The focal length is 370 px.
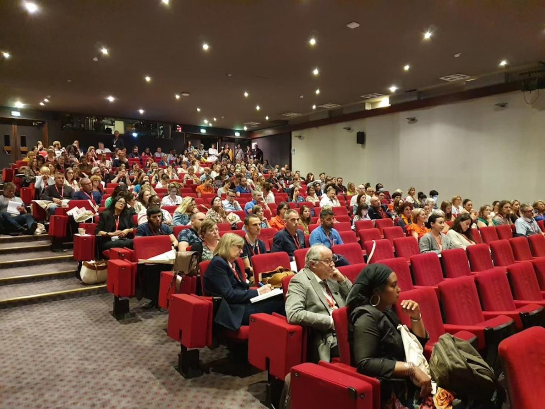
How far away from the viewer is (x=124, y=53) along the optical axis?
762 cm

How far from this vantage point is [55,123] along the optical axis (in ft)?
47.0

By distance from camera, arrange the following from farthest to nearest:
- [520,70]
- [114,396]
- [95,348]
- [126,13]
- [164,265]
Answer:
[520,70], [126,13], [164,265], [95,348], [114,396]

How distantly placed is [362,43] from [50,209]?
6.33m

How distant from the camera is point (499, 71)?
8.90 m

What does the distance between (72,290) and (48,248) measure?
1.75 m

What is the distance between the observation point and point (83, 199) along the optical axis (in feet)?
19.5

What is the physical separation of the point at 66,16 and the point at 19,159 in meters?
10.7

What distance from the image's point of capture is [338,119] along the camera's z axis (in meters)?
13.7

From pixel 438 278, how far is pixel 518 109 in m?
7.65

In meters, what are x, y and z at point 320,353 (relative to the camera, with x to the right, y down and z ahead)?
(0.28, 0.86, 2.13)

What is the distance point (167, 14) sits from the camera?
5864 millimetres

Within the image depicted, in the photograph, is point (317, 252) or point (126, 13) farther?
point (126, 13)

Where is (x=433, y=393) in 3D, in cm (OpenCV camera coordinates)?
(72, 84, 164)

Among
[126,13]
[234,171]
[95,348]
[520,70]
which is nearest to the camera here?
[95,348]

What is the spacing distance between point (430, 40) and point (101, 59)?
268 inches

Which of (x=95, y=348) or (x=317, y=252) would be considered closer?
(x=317, y=252)

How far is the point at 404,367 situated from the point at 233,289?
1350 millimetres

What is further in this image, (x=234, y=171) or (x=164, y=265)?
(x=234, y=171)

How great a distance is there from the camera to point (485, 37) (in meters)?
6.72

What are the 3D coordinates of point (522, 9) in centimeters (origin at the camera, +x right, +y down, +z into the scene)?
(384, -298, 564)

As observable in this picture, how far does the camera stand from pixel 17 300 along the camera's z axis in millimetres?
3934

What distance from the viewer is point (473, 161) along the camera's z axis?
9.82 meters
